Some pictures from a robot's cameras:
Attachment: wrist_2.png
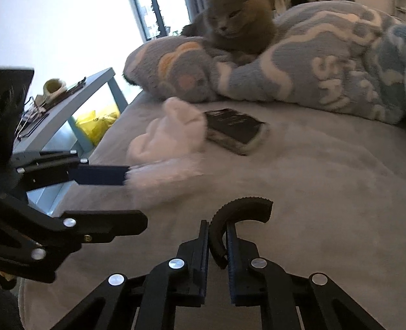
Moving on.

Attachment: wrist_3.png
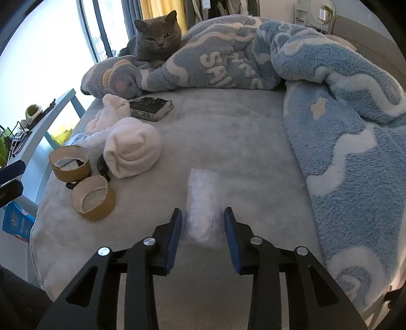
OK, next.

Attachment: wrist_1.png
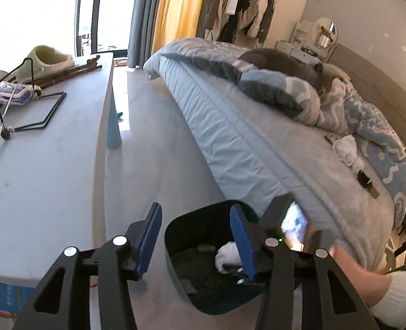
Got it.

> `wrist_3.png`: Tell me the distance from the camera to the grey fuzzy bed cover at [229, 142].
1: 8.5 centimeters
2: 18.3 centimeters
2: 18.3 centimeters
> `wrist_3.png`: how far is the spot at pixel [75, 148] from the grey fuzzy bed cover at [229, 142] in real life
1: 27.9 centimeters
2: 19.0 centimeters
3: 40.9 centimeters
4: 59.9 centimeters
2: 19.0 centimeters
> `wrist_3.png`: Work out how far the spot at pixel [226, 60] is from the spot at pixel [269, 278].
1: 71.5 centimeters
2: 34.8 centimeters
2: 34.8 centimeters
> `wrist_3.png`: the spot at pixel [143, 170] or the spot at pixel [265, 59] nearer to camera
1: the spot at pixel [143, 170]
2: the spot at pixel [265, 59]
1: the spot at pixel [143, 170]
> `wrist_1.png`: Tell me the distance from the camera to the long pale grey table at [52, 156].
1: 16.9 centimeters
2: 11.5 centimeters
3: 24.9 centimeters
1: 16.9 centimeters
